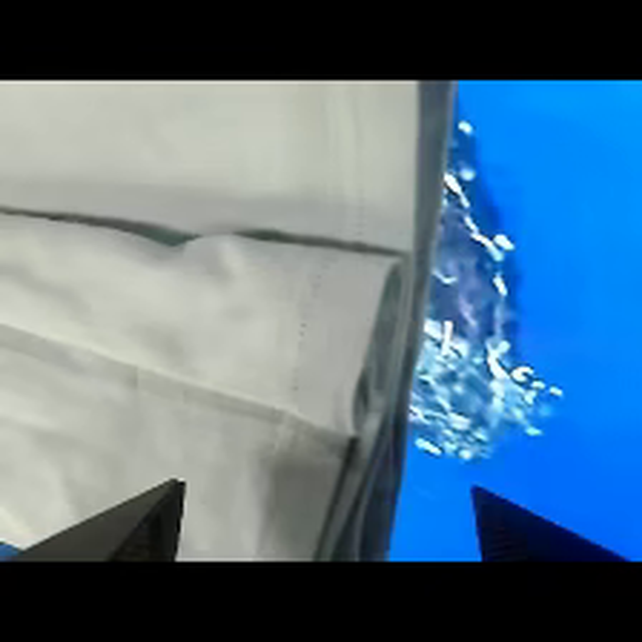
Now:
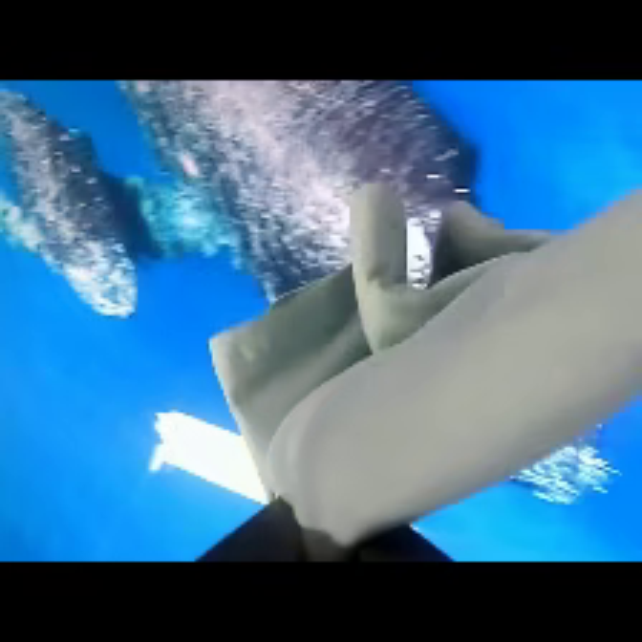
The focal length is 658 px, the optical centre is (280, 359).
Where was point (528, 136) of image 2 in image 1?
out of view
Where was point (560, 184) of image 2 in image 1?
out of view
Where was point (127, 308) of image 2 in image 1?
out of view
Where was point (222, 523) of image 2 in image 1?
out of view
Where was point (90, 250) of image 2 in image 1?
out of view
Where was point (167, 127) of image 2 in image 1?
out of view
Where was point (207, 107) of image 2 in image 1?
out of view
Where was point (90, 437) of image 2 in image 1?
out of view
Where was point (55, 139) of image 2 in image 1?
out of view
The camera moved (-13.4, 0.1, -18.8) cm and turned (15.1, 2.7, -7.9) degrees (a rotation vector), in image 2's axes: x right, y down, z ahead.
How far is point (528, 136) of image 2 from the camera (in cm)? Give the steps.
Match in image 1: out of view, so can't triangulate
Depth ≈ 39.0 cm
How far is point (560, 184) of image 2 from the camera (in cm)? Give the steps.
Match in image 1: out of view, so can't triangulate
Depth ≈ 38.1 cm
